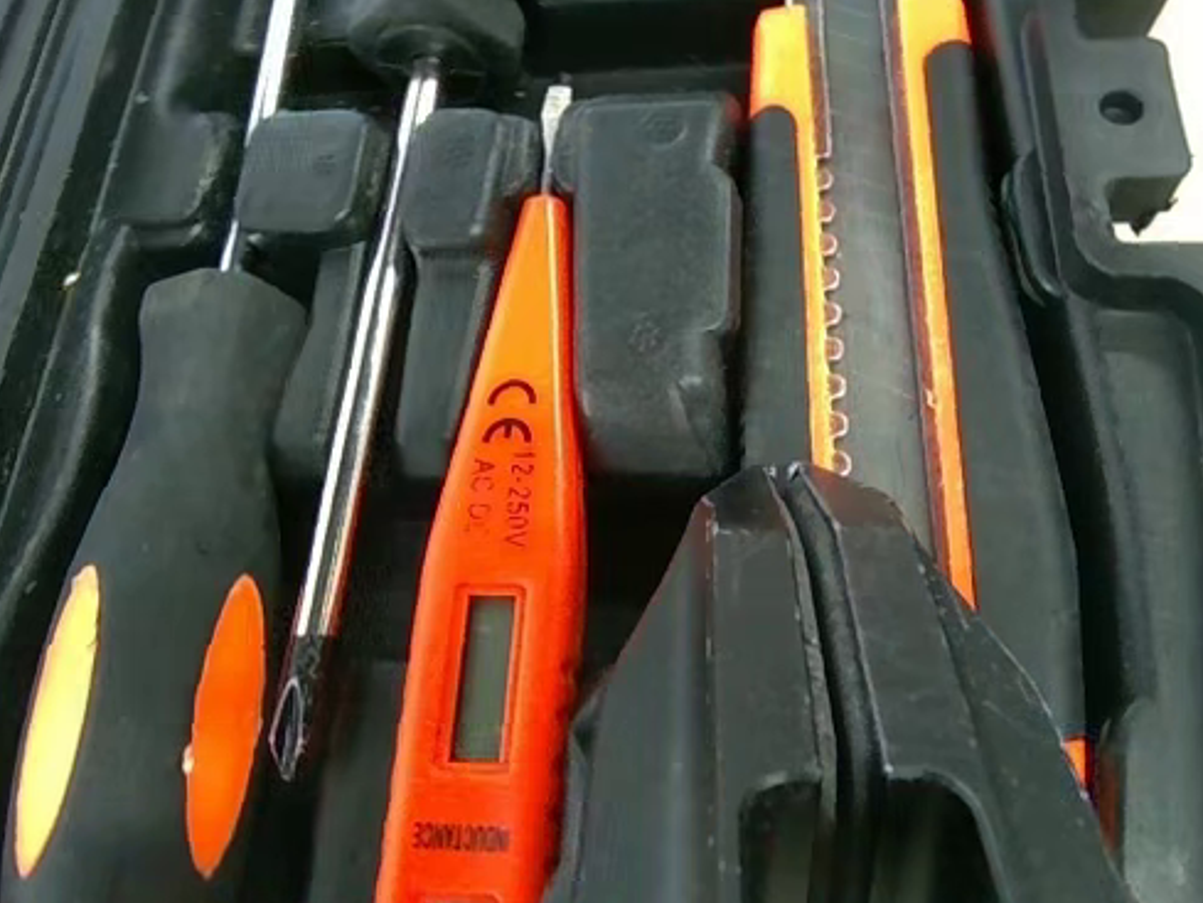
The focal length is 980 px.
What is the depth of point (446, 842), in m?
0.092
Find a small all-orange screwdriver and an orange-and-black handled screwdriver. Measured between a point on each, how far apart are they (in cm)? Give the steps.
Small all-orange screwdriver: at (495, 670), depth ≈ 9.8 cm
Orange-and-black handled screwdriver: at (131, 719), depth ≈ 9.8 cm
Offset in the image plane ≈ 3.8 cm
Depth offset = 9.8 - 9.8 = 0.0 cm
Total distance = sqrt(offset in the image plane^2 + depth offset^2) = sqrt(3.8^2 + 0.0^2) = 3.8 cm
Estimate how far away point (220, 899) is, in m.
0.098
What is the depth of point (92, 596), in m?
0.103
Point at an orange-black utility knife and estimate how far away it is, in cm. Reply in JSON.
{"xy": [867, 225], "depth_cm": 11.6}
